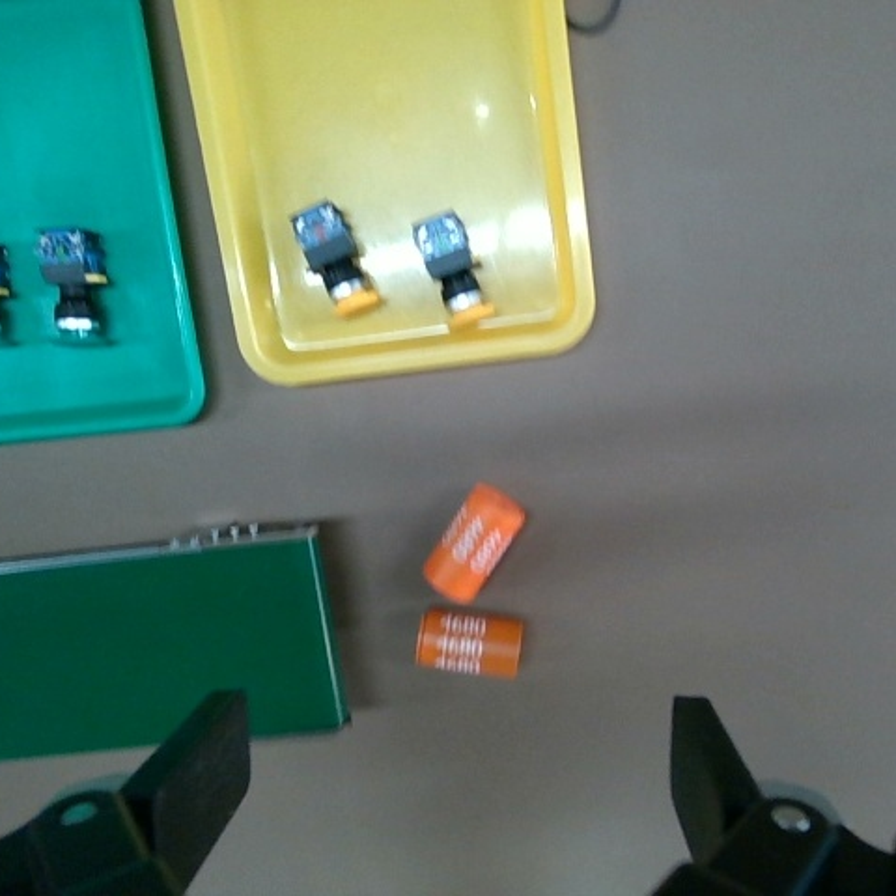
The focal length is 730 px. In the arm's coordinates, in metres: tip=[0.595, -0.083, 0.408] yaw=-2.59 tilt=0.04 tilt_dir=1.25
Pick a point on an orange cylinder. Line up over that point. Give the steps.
Orange cylinder: at (465, 643)
Going straight down, the gripper lands at: (509, 454)
Offset right in the picture ≈ -0.035 m
Offset up in the picture ≈ -0.146 m
Picture right, in the arm's axes = (cos(yaw), sin(yaw)) = (cos(-2.59), sin(-2.59)) = (-0.852, -0.524)
Picture up, in the arm's axes = (-sin(yaw), cos(yaw)) = (0.524, -0.852)
Move = offset right · picture right + offset up · picture up = -0.035 · (-0.852, -0.524) + (-0.146) · (0.524, -0.852) = (-0.047, 0.143) m
New position = tip + move = (0.595, -0.083) + (-0.047, 0.143) = (0.548, 0.060) m
Length of the move = √((-0.047)² + 0.143²) = 0.151 m
Lined up before moving (within 0.02 m)? 0.151 ≥ 0.02, so no
